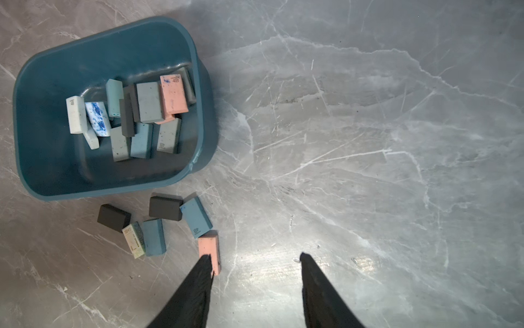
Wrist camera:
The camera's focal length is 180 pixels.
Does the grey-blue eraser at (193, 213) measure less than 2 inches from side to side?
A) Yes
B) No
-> A
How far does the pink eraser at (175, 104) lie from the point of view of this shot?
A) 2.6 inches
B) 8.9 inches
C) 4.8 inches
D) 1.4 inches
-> B
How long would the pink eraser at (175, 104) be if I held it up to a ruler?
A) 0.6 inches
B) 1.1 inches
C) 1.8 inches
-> C
